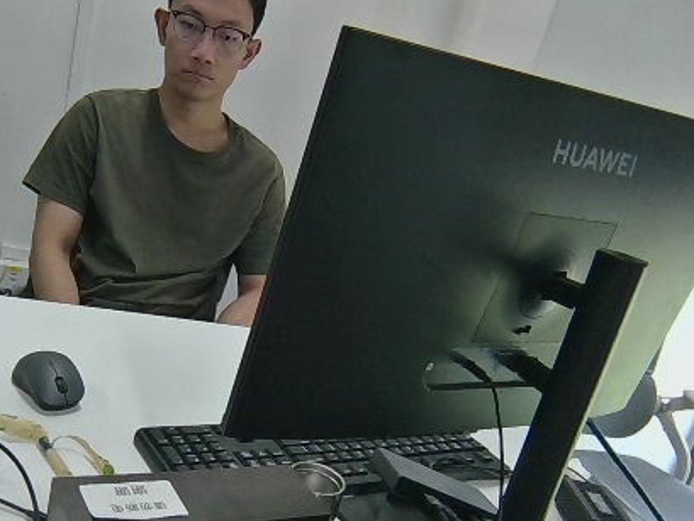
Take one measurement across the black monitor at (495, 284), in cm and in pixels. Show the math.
True span ≈ 31.0 cm
Edge pixels: (455, 429), (552, 82)
Span in pixels = √((552 − 455)² + (429 − 82)²) = 360 px
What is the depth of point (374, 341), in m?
0.633
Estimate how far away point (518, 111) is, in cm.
58.0
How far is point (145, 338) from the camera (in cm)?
111.2
